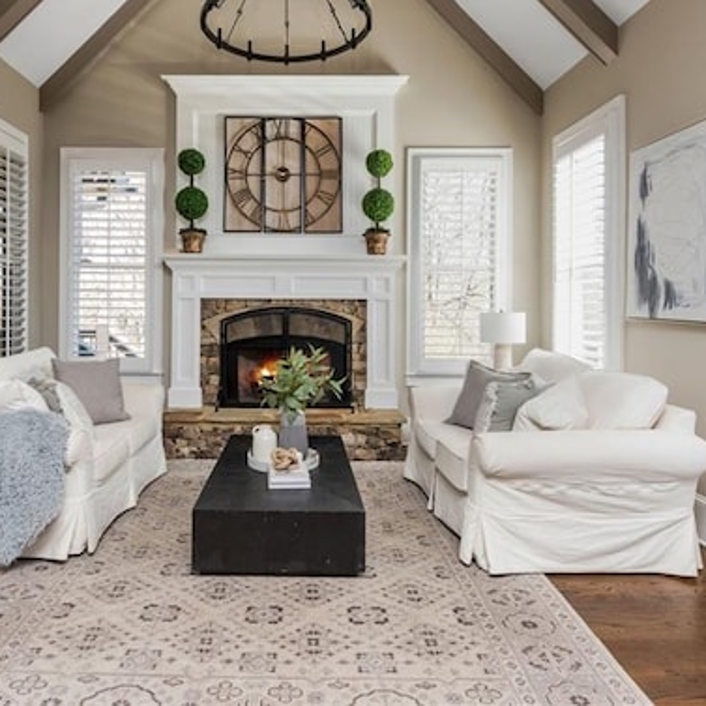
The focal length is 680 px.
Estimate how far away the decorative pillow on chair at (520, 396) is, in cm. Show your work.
Endpoints: (494, 384), (550, 385)
True span ≈ 28.8 cm
Span in the image = sqrt((550 - 494)^2 + (385 - 384)^2) = 56 px
Distance from the camera = focal length * true span / span in the image = 680 * 28.8 / 56 = 349.7 cm
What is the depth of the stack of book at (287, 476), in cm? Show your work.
Endpoints: (267, 475), (310, 476)
True span ≈ 20.5 cm
Span in the image = sqrt((310 - 267)^2 + (476 - 475)^2) = 43 px
Distance from the camera = focal length * true span / span in the image = 680 * 20.5 / 43 = 324.2 cm
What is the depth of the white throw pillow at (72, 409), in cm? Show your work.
Endpoints: (55, 383), (91, 432)
True span ≈ 30.8 cm
Span in the image = sqrt((91 - 55)^2 + (432 - 383)^2) = 61 px
Distance from the camera = focal length * true span / span in the image = 680 * 30.8 / 61 = 343.3 cm
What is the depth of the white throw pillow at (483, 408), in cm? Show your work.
Endpoints: (493, 382), (479, 434)
True span ≈ 27.5 cm
Span in the image = sqrt((493 - 479)^2 + (434 - 382)^2) = 54 px
Distance from the camera = focal length * true span / span in the image = 680 * 27.5 / 54 = 346.3 cm
